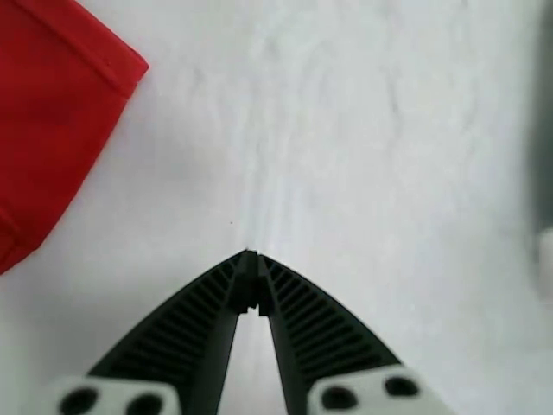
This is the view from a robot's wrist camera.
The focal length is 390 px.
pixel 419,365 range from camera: 17.4 cm
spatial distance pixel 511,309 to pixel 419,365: 4.5 cm
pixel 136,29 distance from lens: 15.3 cm
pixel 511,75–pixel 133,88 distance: 14.4 cm
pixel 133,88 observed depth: 15.7 cm
